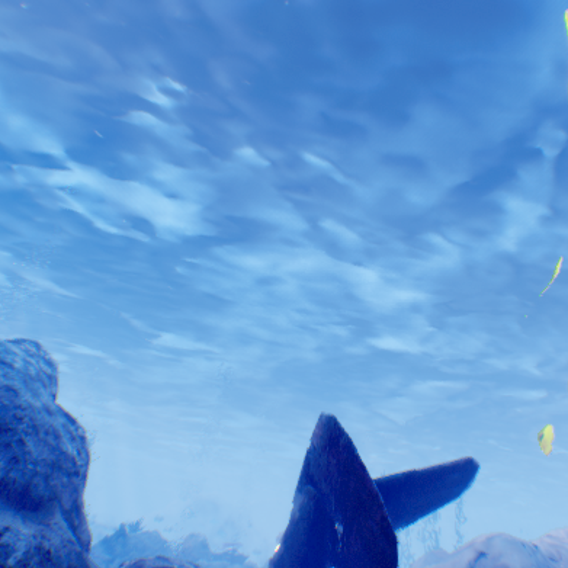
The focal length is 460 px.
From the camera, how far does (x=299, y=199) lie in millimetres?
14894

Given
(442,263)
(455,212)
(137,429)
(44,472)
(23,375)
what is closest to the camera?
(44,472)

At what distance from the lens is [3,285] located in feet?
82.1

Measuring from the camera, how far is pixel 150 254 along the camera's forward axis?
64.5ft

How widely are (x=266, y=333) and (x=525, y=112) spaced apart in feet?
53.1

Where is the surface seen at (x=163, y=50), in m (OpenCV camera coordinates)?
(-2.75, -5.52, 11.61)

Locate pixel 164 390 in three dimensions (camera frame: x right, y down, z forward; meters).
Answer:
(-8.52, 7.86, 35.51)

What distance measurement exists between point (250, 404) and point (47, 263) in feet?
58.8

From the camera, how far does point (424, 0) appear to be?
9150 millimetres

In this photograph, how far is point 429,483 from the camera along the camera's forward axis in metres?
6.26

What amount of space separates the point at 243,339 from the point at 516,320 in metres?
13.6

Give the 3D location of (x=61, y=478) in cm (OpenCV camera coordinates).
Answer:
(-251, 225, 568)

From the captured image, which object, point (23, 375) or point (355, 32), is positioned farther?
point (355, 32)

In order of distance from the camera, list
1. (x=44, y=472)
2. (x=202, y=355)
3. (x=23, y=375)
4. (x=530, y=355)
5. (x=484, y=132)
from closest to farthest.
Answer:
1. (x=44, y=472)
2. (x=23, y=375)
3. (x=484, y=132)
4. (x=530, y=355)
5. (x=202, y=355)

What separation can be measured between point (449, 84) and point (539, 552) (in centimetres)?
1071

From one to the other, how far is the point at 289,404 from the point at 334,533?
28.5 m

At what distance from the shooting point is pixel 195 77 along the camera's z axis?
12030 millimetres

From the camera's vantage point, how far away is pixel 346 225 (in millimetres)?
15454

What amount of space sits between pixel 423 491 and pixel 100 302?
21325 mm

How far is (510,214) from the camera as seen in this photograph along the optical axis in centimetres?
1331

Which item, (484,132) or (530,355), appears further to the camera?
(530,355)

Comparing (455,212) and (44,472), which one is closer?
(44,472)

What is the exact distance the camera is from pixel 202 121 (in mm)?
13148
